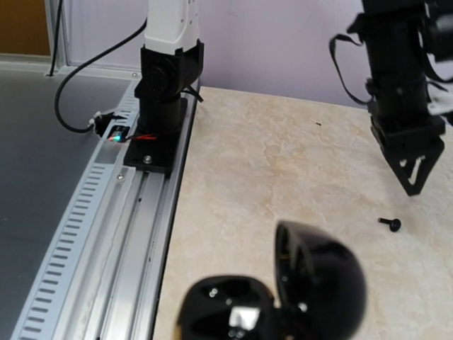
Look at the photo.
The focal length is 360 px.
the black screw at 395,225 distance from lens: 457 mm
